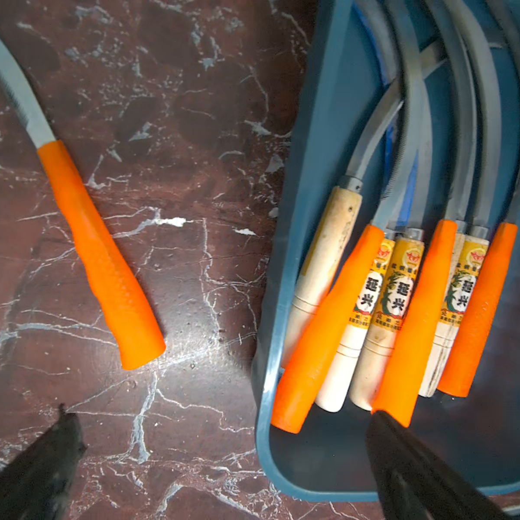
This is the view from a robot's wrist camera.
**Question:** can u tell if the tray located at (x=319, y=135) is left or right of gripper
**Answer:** Confirmed: right.

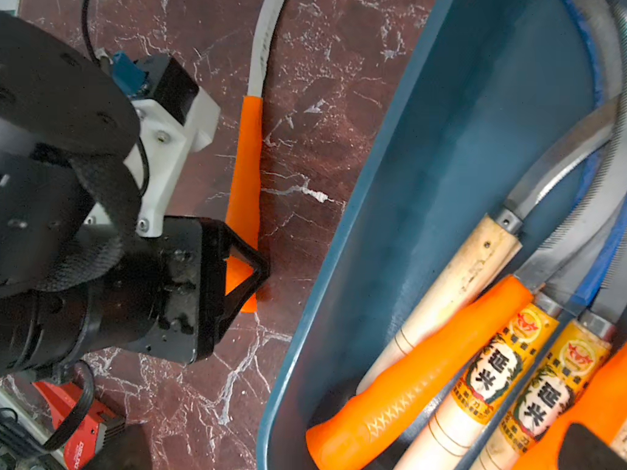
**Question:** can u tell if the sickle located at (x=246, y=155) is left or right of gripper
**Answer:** Confirmed: left.

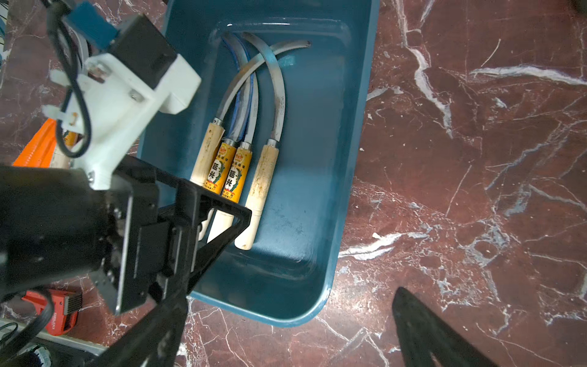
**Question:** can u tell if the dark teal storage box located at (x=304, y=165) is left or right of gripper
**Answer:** Confirmed: right.

